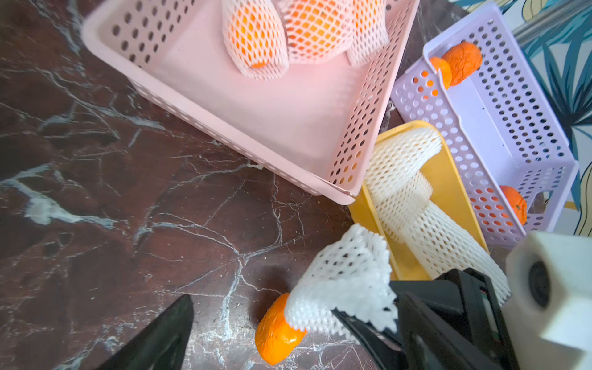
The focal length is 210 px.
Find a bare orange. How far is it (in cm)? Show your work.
Location: (276, 335)
Opposite edges: (264, 315), (297, 345)
Size in the image = √((297 - 264)² + (345 - 315)²) = 45 px
Physical size ≈ 4.0 cm
Depth = focal length · physical size / size in the image = 210 · 4.0 / 45 = 18.7 cm
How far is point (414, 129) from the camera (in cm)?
26.8
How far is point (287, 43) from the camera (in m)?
0.263
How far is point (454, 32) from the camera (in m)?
0.316
